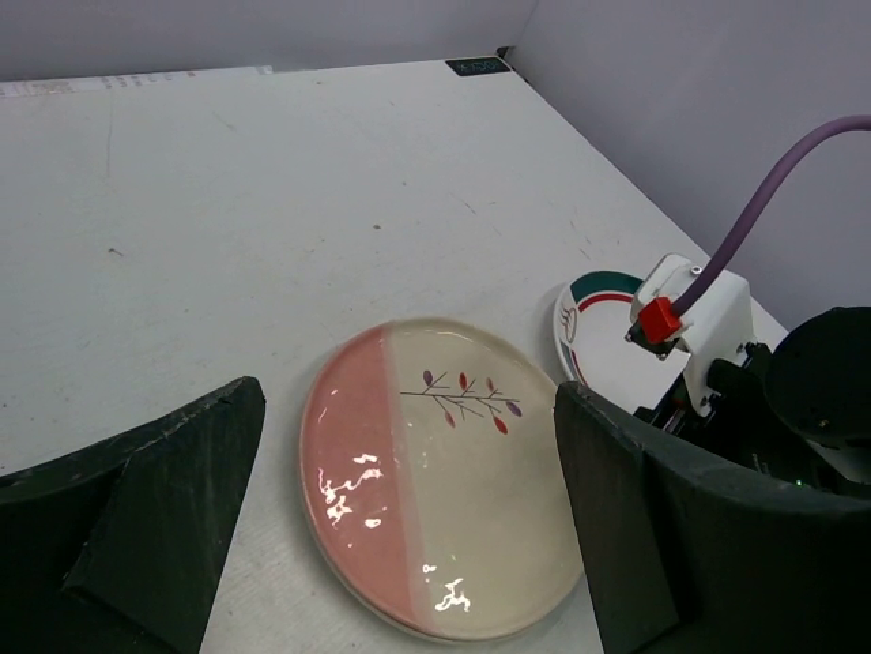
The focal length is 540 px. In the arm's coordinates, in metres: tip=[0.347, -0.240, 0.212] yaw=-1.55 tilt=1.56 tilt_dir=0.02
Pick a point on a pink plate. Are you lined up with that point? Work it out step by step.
Pink plate: pixel (436, 504)
Spot straight below the gripper: (286, 572)
Gap right in the picture ≈ 0.081 m
Gap up in the picture ≈ 0.042 m
Picture right, in the arm's axes = (cos(yaw), sin(yaw)) = (cos(-1.55), sin(-1.55)) = (0.021, -1.000)
Picture up, in the arm's axes = (-sin(yaw), cos(yaw)) = (1.000, 0.021)
Move = gap right × picture right + gap up × picture up = 0.081 × (0.021, -1.000) + 0.042 × (1.000, 0.021) = (0.044, -0.080) m
New position = tip + move = (0.347, -0.240) + (0.044, -0.080) = (0.391, -0.320) m
Distance to move = √(0.044² + (-0.080)²) = 0.091 m
Lined up (within 0.02 m)? 0.091 ≥ 0.02, so no
